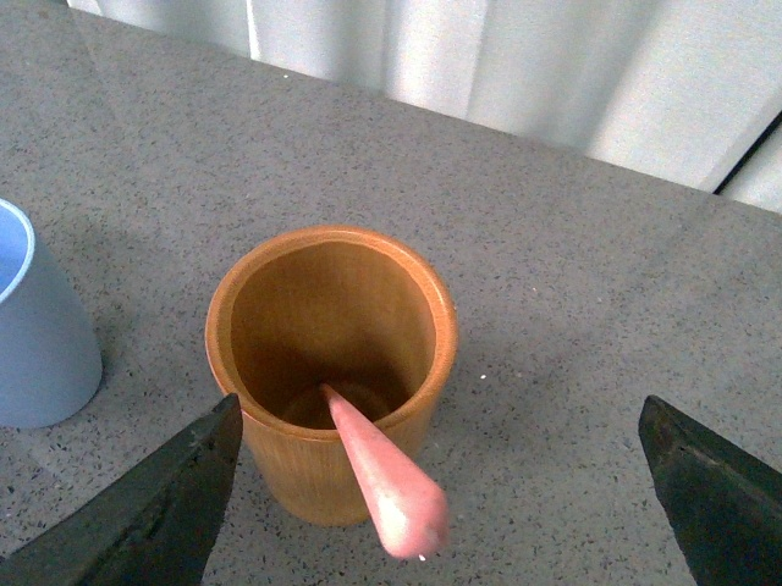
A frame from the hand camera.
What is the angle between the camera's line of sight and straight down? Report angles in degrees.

37

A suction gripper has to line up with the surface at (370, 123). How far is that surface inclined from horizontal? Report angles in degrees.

0

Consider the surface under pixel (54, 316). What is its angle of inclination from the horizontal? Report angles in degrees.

84

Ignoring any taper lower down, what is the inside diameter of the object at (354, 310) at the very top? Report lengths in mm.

69

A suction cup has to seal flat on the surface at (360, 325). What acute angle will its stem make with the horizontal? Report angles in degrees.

0

